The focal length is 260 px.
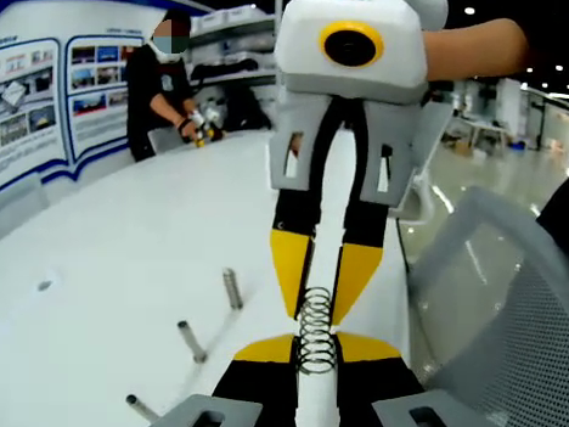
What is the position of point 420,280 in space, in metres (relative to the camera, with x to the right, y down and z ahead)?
(0.183, 0.092, 0.308)

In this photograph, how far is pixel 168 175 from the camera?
0.890 meters

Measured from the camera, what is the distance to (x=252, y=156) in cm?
105.8

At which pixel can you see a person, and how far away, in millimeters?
(161, 88), 1257 millimeters

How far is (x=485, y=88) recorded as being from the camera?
3.520 m

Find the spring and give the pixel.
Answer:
(316, 330)

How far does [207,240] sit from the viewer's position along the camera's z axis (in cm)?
46.1

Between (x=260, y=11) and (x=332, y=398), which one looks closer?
(x=332, y=398)

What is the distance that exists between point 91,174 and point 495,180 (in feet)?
14.891

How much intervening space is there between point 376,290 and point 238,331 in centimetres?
18.4

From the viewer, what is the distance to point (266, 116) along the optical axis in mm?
2273

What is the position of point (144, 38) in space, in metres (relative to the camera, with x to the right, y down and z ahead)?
(-1.546, -1.837, 1.968)

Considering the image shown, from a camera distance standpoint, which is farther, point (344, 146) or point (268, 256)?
point (344, 146)

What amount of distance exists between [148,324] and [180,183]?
59.4 cm

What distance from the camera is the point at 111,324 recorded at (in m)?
0.269

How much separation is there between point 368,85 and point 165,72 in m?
1.594

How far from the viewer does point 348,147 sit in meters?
1.146

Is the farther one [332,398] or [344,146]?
[344,146]

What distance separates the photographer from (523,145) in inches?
139.41
